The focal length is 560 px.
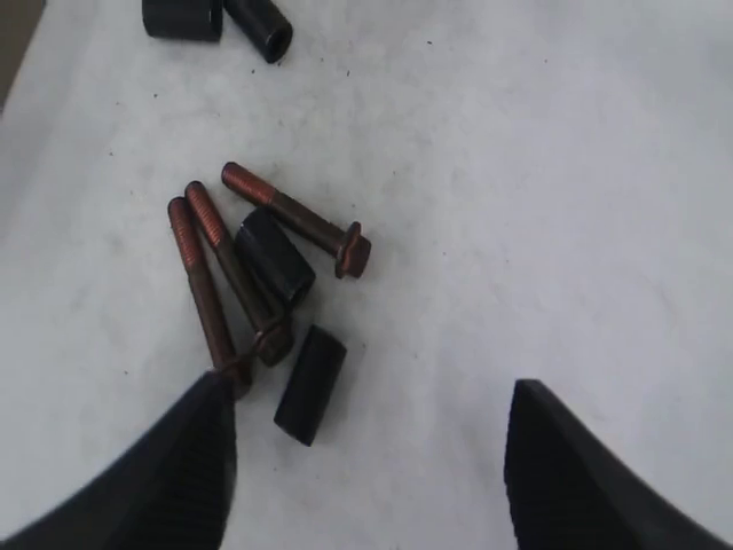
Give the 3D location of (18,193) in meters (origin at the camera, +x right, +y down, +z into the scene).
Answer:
(-0.145, -0.024, 0.238)

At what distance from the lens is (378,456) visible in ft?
0.703

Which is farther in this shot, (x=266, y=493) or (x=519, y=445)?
(x=266, y=493)

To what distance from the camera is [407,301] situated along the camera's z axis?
228 mm

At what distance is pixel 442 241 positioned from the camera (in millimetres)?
234

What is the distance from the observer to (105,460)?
0.215 m

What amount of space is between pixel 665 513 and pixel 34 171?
252mm

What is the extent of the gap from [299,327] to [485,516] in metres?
0.099

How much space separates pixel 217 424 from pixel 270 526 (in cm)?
13.0

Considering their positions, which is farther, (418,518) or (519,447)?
(418,518)

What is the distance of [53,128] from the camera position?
0.244 meters

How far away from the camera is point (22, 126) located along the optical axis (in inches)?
9.65

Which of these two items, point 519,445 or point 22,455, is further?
point 22,455

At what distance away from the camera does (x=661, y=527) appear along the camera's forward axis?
3.00 inches

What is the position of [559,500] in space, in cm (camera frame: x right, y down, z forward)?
(3.1, 4.1, 9.3)

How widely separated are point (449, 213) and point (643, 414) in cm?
10.8

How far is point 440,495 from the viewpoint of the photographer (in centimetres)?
21.3

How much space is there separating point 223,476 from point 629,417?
17.1cm

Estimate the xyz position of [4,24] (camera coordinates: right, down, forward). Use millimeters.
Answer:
(-154, -96, 242)

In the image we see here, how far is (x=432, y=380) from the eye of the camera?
0.725 ft

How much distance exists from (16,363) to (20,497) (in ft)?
0.165
